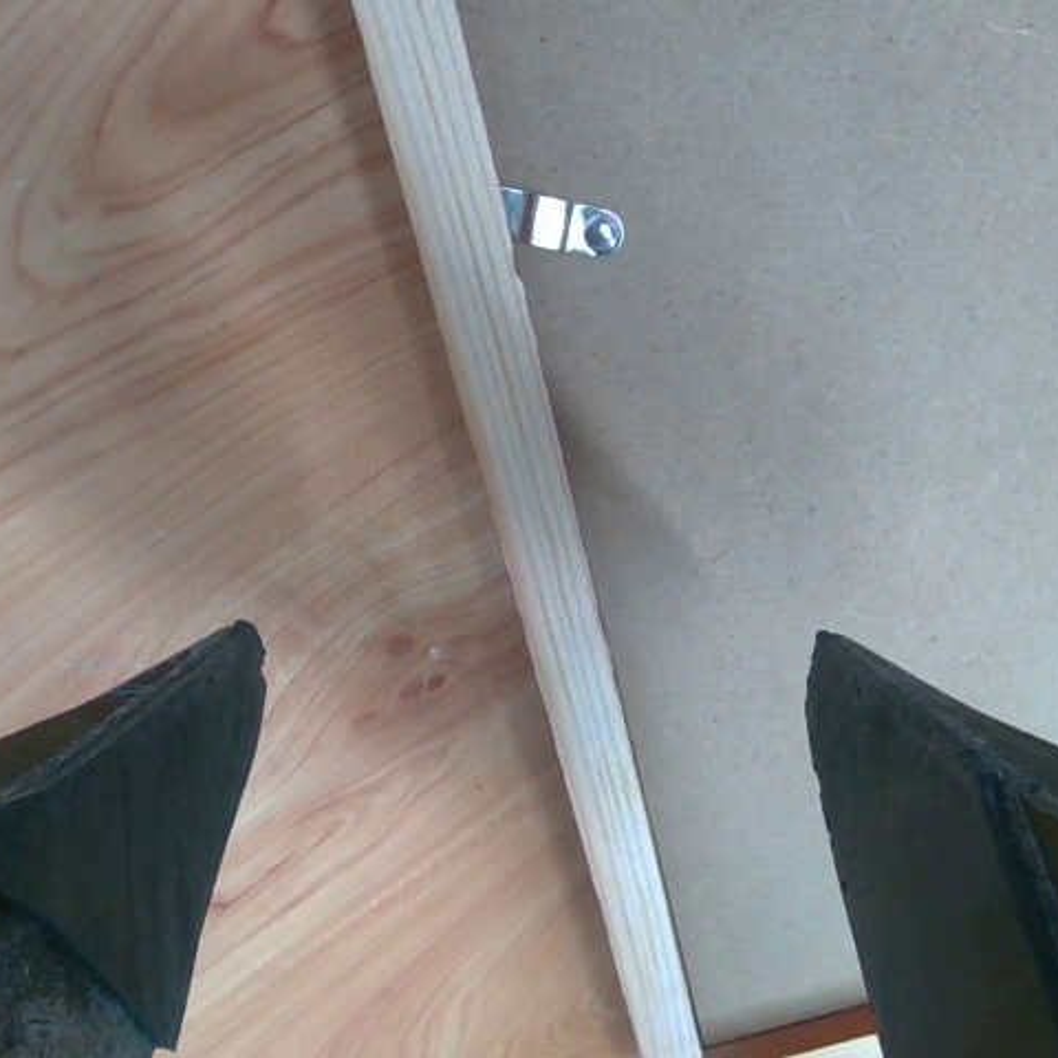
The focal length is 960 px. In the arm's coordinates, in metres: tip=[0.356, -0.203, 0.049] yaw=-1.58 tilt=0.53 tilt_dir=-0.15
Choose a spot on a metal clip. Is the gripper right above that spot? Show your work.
Metal clip: at (565, 225)
Going straight down, the gripper lands at: (520, 586)
Error right in the picture ≈ 0.007 m
Error up in the picture ≈ 0.062 m
Picture right, in the arm's axes = (cos(yaw), sin(yaw)) = (cos(-1.58), sin(-1.58)) = (-0.009, -1.000)
Picture up, in the arm's axes = (-sin(yaw), cos(yaw)) = (1.000, -0.009)
Move = error right · picture right + error up · picture up = 0.007 · (-0.009, -1.000) + 0.062 · (1.000, -0.009) = (0.062, -0.008) m
Target = tip + move = (0.356, -0.203) + (0.062, -0.008) = (0.418, -0.211) m
Distance to move = √(0.062² + (-0.008)²) = 0.063 m
Lined up (within 0.02 m)? 0.063 ≥ 0.02, so no
